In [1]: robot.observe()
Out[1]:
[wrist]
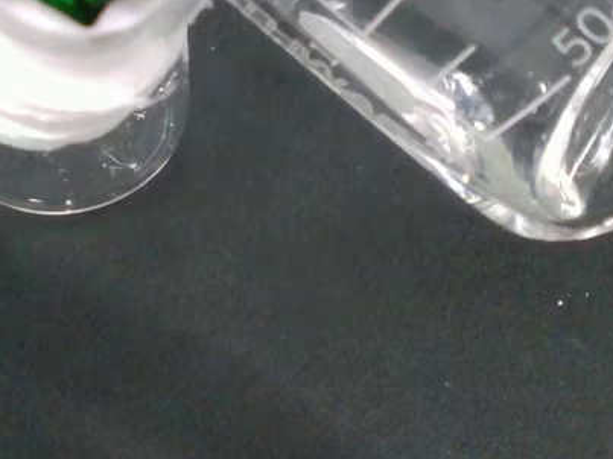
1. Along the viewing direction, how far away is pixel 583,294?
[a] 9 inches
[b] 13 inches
[a]
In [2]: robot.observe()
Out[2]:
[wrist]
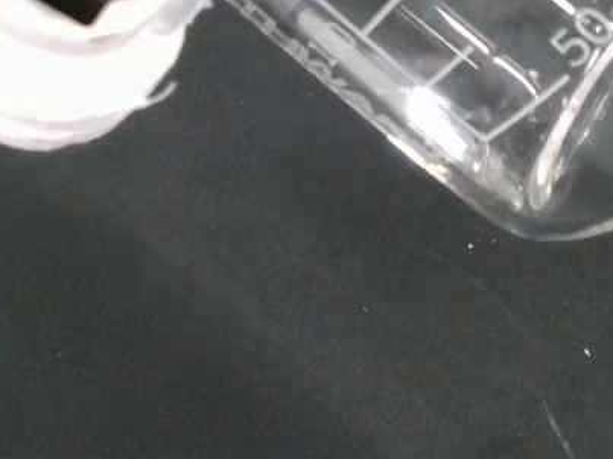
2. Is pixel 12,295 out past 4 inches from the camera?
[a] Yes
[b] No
[a]
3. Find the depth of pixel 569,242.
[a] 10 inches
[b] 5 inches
[a]
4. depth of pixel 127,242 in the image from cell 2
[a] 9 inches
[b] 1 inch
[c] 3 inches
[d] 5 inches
[a]
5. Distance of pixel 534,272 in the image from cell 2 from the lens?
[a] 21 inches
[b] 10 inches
[b]
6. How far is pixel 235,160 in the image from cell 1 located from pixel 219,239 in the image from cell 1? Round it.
1 inch
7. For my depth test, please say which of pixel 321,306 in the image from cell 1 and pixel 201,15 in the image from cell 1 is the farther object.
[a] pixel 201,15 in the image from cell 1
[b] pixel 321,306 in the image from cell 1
[a]
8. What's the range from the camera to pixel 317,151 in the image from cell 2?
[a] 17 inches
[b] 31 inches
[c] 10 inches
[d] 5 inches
[c]
